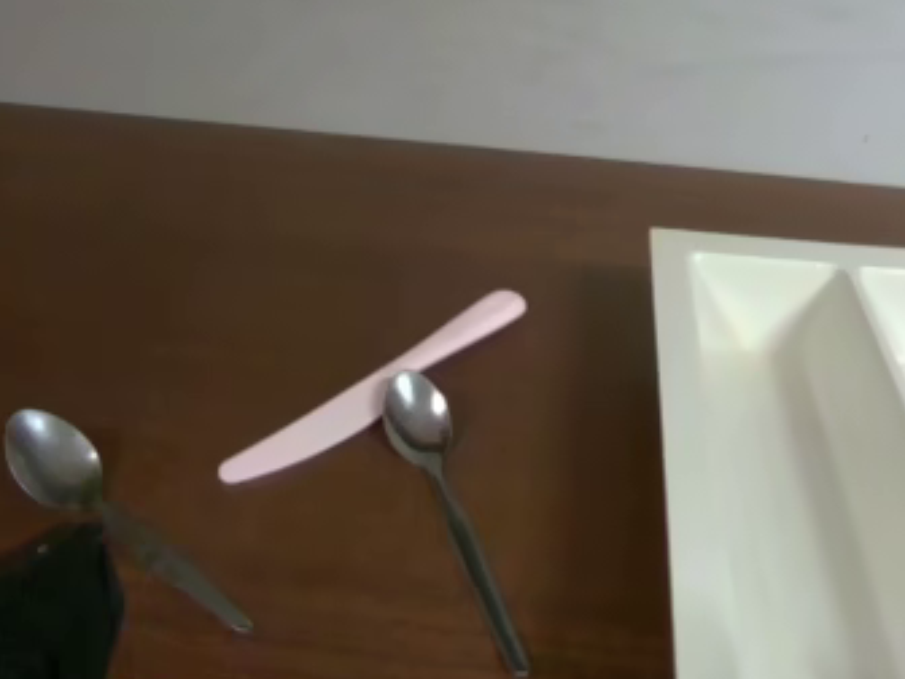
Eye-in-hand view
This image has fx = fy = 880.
Prompt: From the pink knife seen at (367, 394), is the small spoon seen at (92, 499) down or up in the frame?
Response: Down.

Prompt: Which direction, right or left, would a robot push the pink knife seen at (367, 394) to get it to the small spoon seen at (92, 499)?
Response: Left.

Prompt: Would the gripper fingertips overshoot the pink knife seen at (367, 394) given a forward move of 0.1 m?
Response: No.

